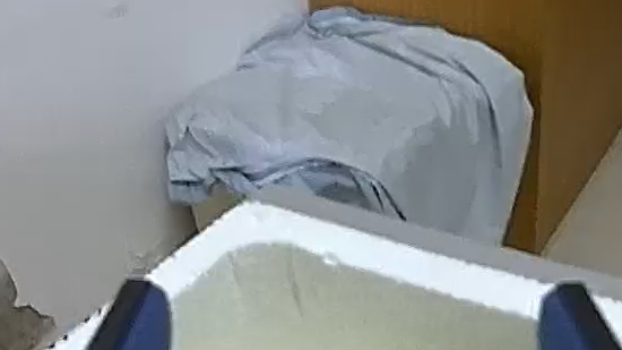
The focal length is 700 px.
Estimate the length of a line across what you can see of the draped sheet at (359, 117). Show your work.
Actual size ≈ 69.6 cm
Endpoints: (187, 95), (530, 140)
Size in the image = √((530 - 187)² + (140 - 95)²) = 346 px
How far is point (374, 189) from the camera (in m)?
1.10
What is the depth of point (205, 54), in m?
1.41
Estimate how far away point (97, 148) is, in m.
1.23
